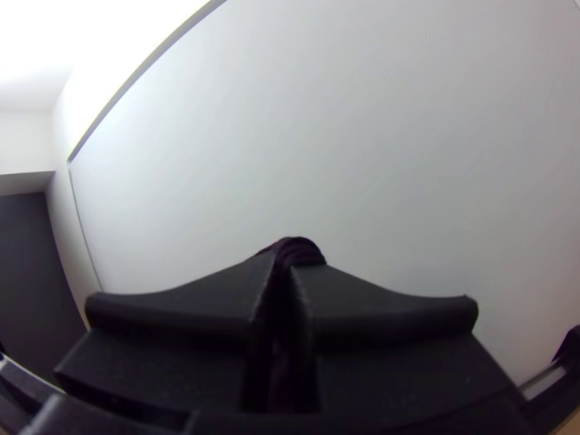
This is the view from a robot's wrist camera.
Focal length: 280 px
The distance separating the surface at (229, 166) and the surface at (239, 126) is roughly 95 mm.
From the viewpoint of this photo, the surface at (251, 223) is 609 mm away.
From the lens, the surface at (239, 126) is about 585 mm away.
The surface at (88, 248) is at a depth of 1031 mm.
